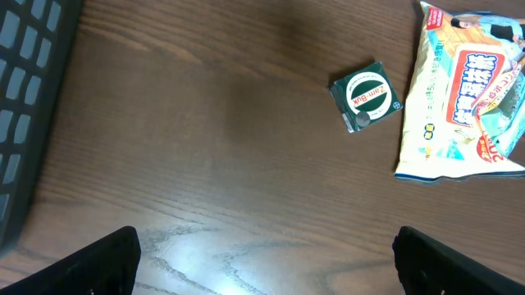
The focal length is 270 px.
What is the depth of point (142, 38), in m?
0.301
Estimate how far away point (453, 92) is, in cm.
29.5
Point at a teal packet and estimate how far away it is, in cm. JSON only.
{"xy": [363, 93], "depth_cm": 30.4}
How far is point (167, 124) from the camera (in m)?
0.299
